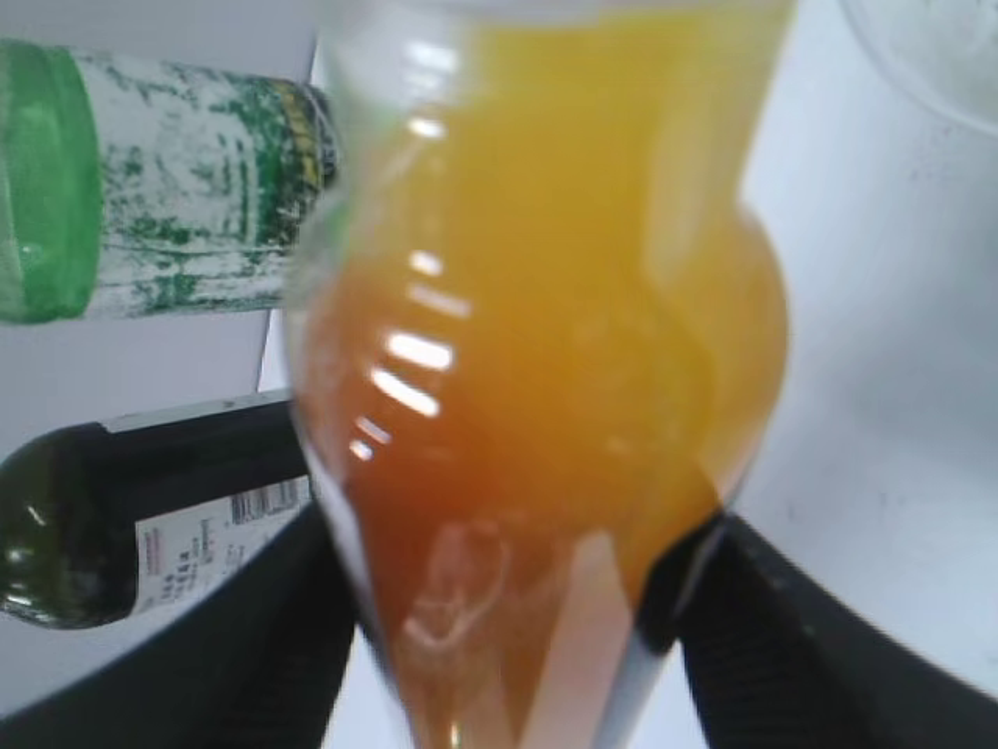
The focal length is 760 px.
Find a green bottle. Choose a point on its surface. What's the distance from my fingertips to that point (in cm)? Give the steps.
Where the fingertips would meet: pixel (513, 550), depth ≈ 12.0 cm
Green bottle: pixel (158, 178), depth ≈ 15.8 cm
Forward = object depth − fingertip depth = 15.8 − 12.0 = 3.8 cm
Right of the fingertips ≈ -7.2 cm
Down from the fingertips ≈ -6.6 cm
Total distance = √(forward² + right² + down²) = √(3.8² + (-7.2)² + (-6.6)²) = 10.5 cm
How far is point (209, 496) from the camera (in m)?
0.23
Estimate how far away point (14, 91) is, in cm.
14.7
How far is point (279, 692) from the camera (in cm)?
8.6
